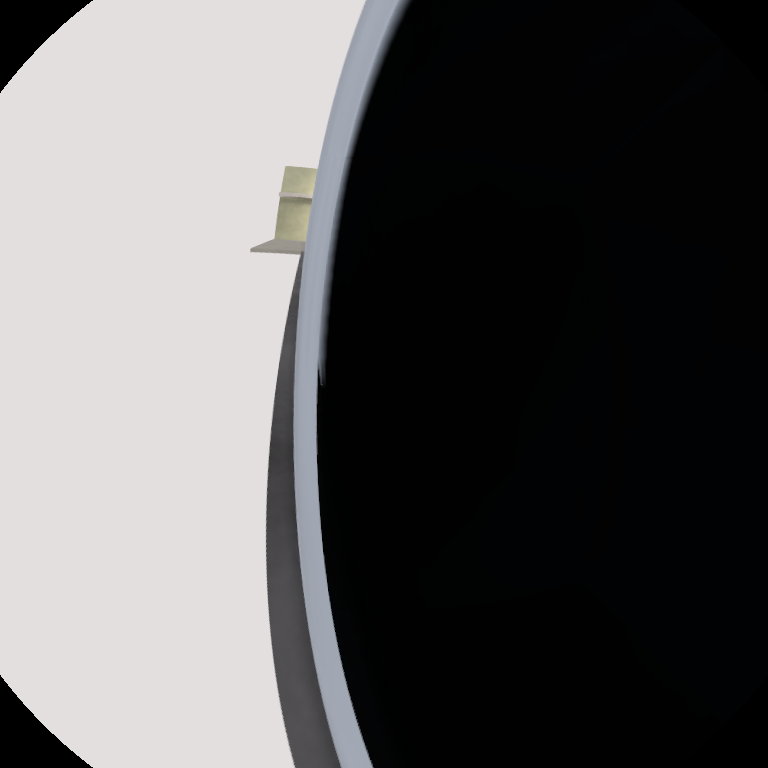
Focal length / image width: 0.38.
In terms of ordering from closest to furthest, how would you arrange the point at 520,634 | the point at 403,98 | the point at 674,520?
the point at 674,520 → the point at 520,634 → the point at 403,98

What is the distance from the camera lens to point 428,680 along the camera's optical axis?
204mm

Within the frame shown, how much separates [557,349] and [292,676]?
2.139 ft

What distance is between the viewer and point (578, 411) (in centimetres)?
11.4

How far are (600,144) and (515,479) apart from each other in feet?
0.63

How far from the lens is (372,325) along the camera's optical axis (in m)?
0.47

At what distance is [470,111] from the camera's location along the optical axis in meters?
0.18

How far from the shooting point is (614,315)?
0.09 metres

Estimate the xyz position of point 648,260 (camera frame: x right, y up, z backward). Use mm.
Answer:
(106, 49, -74)

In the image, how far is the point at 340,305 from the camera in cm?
81.7

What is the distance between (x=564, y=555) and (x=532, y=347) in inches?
4.43

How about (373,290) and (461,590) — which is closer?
(461,590)

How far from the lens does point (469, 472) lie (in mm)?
198

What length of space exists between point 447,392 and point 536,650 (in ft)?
0.67

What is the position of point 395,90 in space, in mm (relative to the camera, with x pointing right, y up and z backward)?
(24, 620, -389)

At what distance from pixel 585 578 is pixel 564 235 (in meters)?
0.17

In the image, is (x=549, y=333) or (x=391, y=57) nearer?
(x=549, y=333)

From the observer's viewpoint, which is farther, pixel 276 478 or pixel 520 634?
pixel 276 478

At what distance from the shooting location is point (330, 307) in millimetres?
1061

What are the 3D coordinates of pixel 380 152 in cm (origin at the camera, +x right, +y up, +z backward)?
(-0.7, 48.4, -47.3)

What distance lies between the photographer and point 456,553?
0.662 feet

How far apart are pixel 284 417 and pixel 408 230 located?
85.7cm

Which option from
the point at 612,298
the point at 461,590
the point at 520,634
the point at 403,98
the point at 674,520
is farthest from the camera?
the point at 403,98
